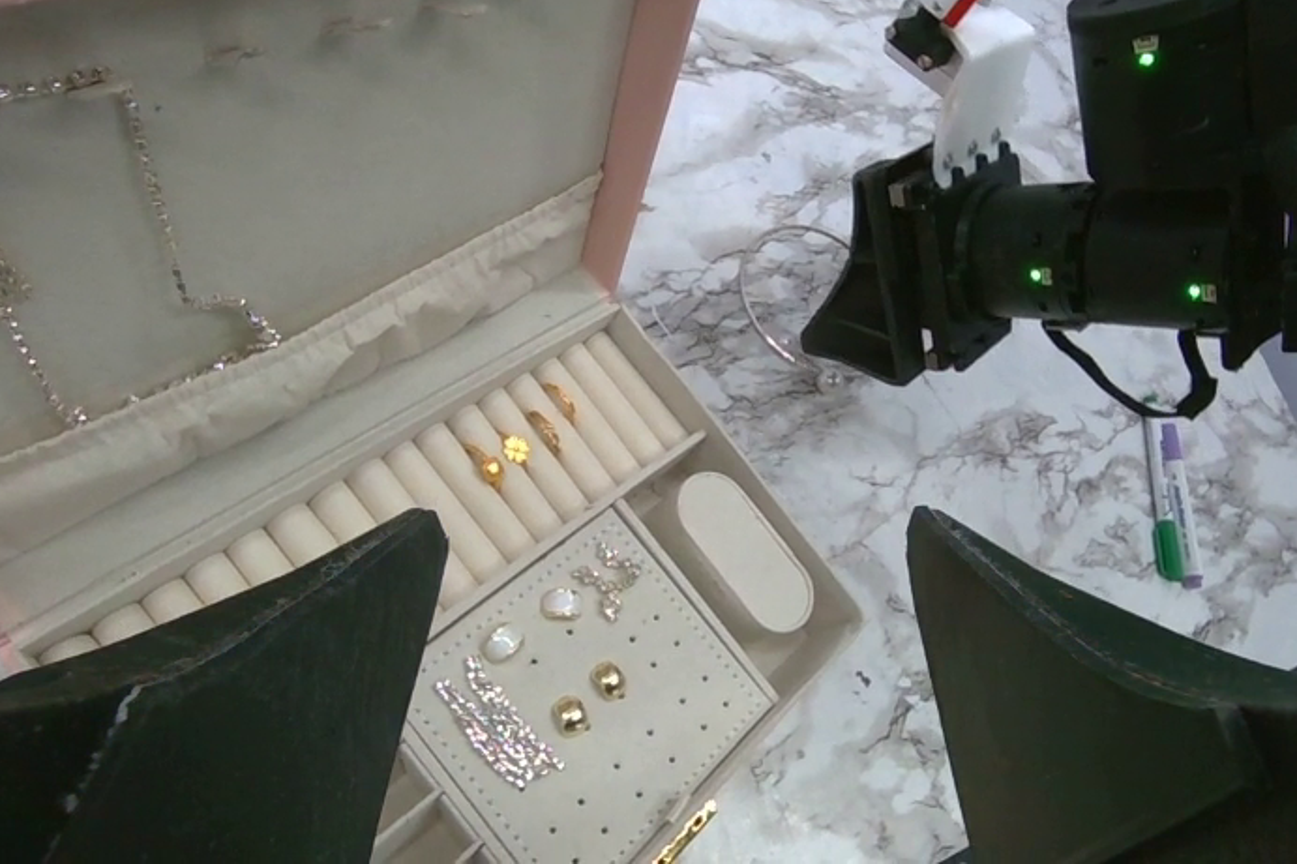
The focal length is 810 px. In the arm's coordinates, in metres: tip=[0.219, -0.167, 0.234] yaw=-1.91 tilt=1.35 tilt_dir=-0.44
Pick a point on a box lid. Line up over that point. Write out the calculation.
Box lid: at (403, 113)
Spot straight below the gripper: (506, 658)
Offset right in the image ≈ -0.062 m
Offset up in the image ≈ 0.116 m
Image right, in the arm's axes = (cos(yaw), sin(yaw)) = (cos(-1.91), sin(-1.91)) = (-0.333, -0.943)
Image up, in the arm's axes = (-sin(yaw), cos(yaw)) = (0.943, -0.333)
Move = offset right × image right + offset up × image up = -0.062 × (-0.333, -0.943) + 0.116 × (0.943, -0.333) = (0.130, 0.020) m
Goal = tip + move = (0.219, -0.167) + (0.130, 0.020) = (0.349, -0.147) m
Length of the move = √(0.130² + 0.020²) = 0.132 m
Lined up before moving (within 0.02 m)? 0.132 ≥ 0.02, so no
